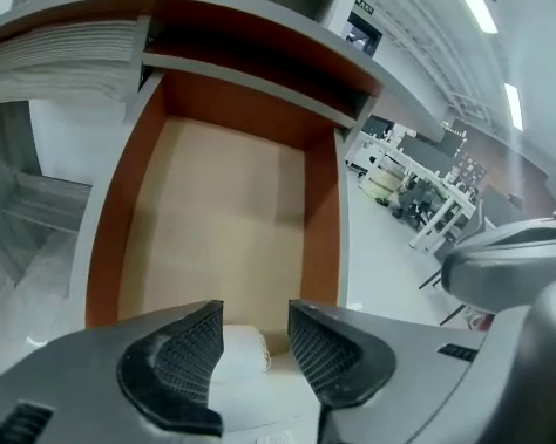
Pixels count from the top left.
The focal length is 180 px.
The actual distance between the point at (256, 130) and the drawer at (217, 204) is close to 97 millimeters.
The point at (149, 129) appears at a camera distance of 116 millimeters.
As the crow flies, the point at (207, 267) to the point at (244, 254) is 37 millimeters.
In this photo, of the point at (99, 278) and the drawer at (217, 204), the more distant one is the drawer at (217, 204).
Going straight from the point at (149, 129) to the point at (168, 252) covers 110 millimeters.
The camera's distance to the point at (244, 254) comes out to 164 millimeters.
